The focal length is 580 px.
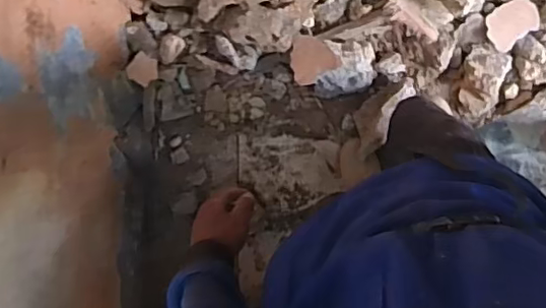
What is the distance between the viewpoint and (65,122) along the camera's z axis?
110.2 cm

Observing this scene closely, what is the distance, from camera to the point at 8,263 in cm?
92.2

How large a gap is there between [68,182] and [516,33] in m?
1.035

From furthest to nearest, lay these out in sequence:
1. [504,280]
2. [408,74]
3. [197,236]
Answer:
[408,74] > [197,236] > [504,280]

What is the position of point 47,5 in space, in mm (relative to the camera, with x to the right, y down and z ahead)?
(-367, -249, 1022)

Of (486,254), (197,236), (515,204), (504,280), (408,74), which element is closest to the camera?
(504,280)

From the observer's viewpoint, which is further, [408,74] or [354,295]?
[408,74]

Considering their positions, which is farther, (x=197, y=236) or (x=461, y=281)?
(x=197, y=236)

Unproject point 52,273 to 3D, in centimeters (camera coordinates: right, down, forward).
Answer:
(-35.2, 19.1, 105.5)

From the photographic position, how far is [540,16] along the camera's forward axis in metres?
1.404

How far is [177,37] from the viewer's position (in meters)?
1.425

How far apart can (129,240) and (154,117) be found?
29.4cm

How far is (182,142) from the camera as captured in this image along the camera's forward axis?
1.524m

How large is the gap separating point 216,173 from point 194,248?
2.699 ft

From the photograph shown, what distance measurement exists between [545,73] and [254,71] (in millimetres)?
735

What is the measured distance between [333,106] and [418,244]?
106.7cm

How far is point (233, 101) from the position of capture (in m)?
1.492

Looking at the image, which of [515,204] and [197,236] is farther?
[197,236]

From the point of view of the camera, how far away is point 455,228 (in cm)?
45.3

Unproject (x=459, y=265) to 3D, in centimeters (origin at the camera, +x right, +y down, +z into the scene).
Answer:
(11.9, 7.2, 36.6)

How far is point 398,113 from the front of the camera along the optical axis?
98.1 centimetres

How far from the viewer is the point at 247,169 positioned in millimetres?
1511

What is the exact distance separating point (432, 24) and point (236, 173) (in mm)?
618
